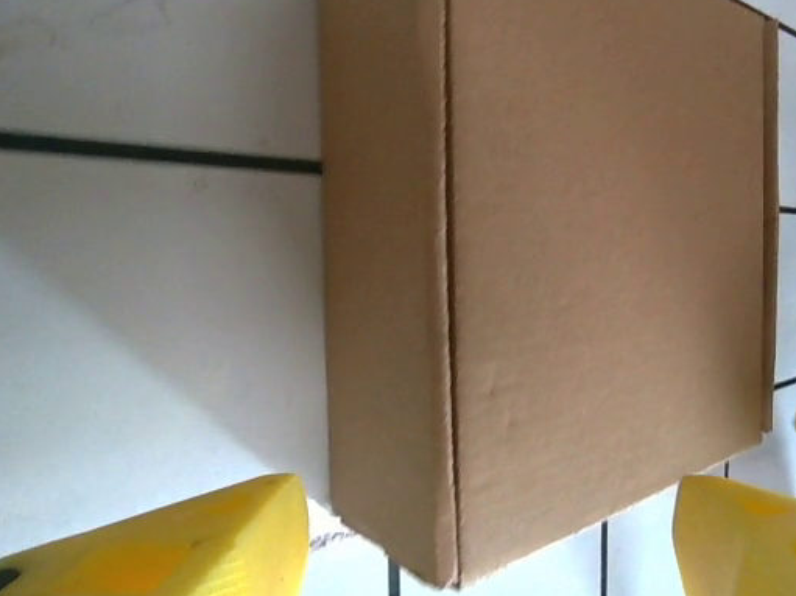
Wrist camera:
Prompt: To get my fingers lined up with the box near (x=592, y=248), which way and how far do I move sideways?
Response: 2.6 cm to the right

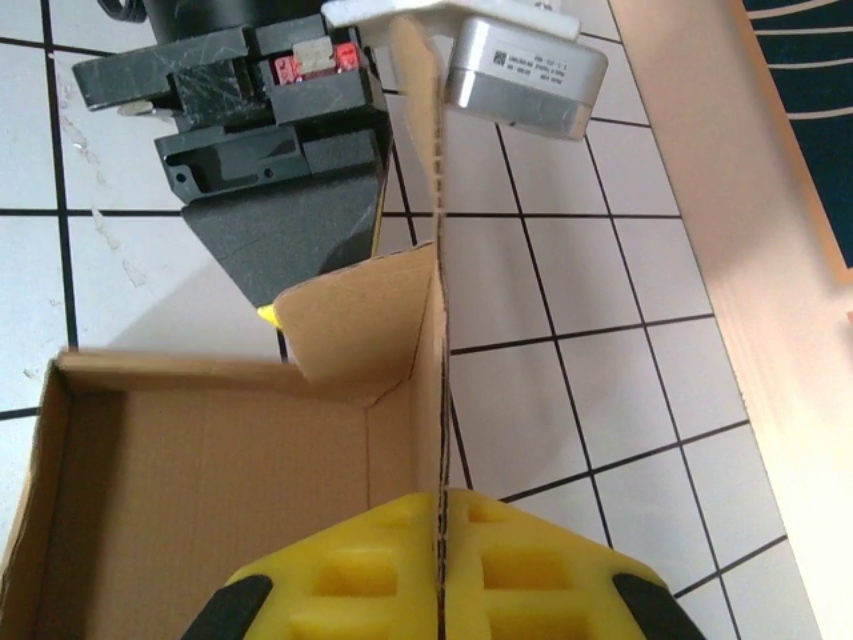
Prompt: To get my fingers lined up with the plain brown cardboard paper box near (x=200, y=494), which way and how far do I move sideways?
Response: 11.3 cm to the left

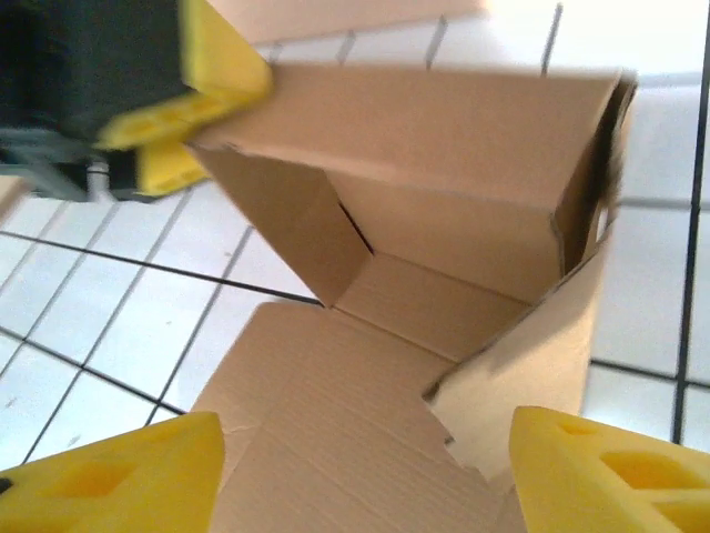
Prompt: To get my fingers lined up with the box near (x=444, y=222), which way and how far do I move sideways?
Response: 4.2 cm to the right

